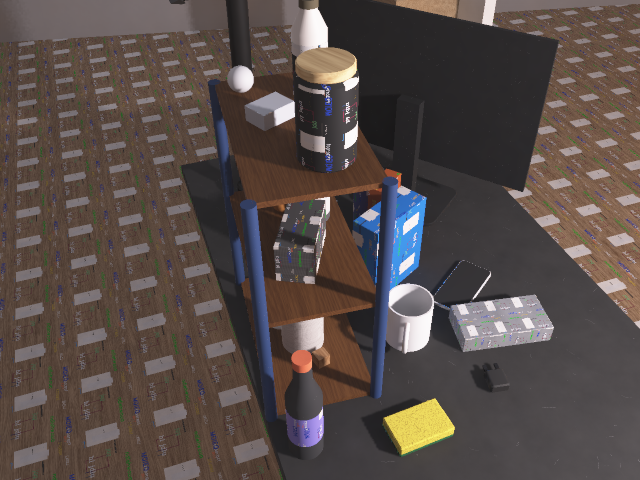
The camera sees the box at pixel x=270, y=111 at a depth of 96 cm.
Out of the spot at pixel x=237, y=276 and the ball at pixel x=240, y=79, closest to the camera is the ball at pixel x=240, y=79.
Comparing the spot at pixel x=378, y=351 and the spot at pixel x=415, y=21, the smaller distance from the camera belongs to the spot at pixel x=378, y=351.
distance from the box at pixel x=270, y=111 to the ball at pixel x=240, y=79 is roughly 11 cm
